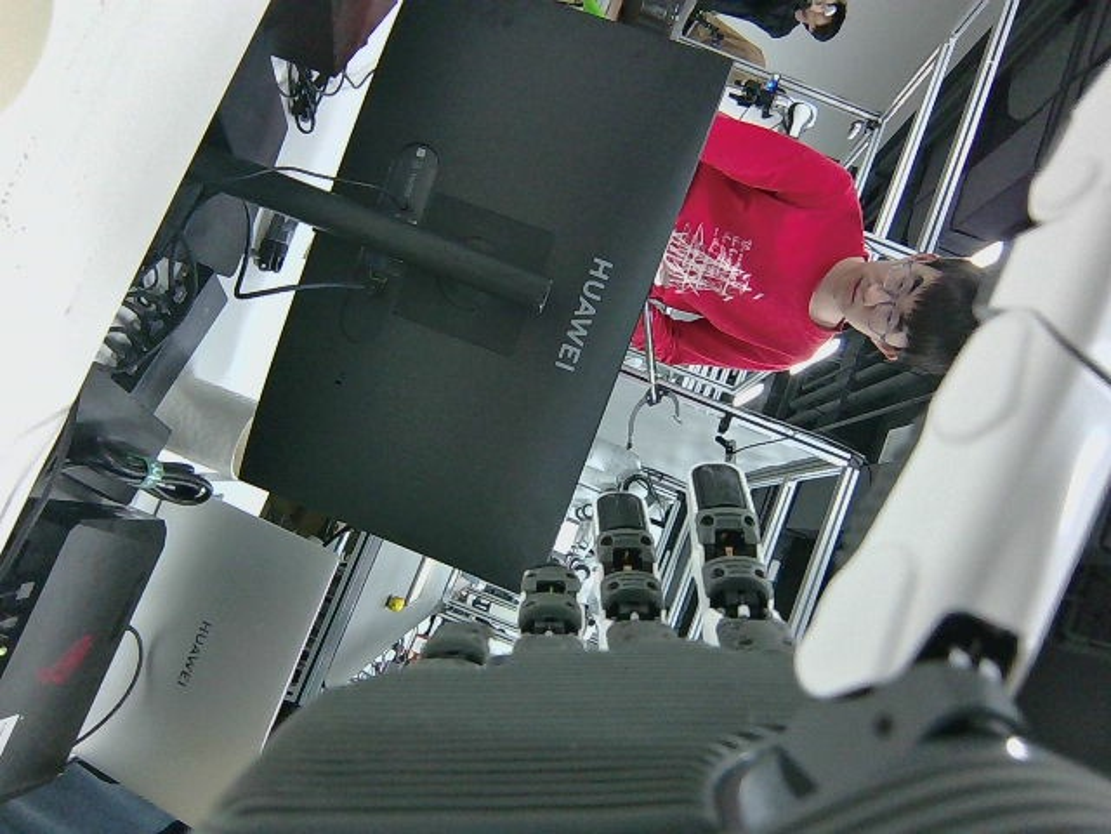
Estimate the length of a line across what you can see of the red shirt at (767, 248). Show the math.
True size ≈ 47.5 cm
Edge pixels: (723, 365), (805, 147)
Size in the image = √((805 − 723)² + (365 − 147)²) = 233 px
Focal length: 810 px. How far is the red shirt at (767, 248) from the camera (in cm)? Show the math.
Distance from the camera = focal length × true size ÷ size in the image = 810 × 47.5 ÷ 233 = 165.1 cm
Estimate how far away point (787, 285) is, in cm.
157.8
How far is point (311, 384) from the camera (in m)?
0.770
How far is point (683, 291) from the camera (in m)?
1.639
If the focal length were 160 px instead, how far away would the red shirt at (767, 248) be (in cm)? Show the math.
Distance from the camera = focal length × true size ÷ size in the image = 160 × 47.5 ÷ 233 = 32.6 cm
